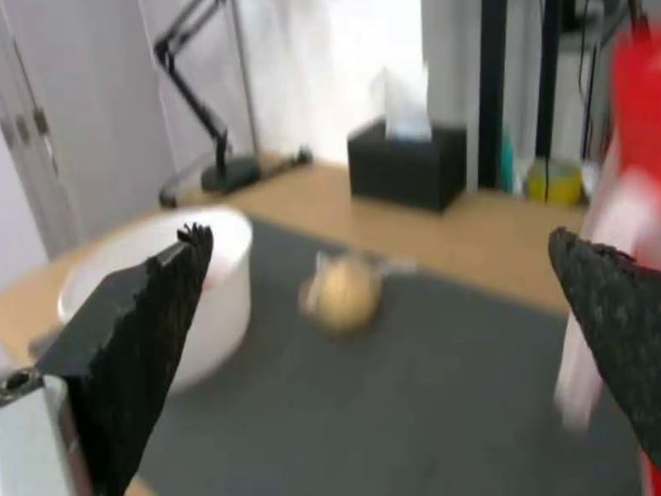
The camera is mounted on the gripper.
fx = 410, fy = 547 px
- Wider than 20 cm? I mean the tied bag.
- no
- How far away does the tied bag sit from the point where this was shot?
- 52.3 cm
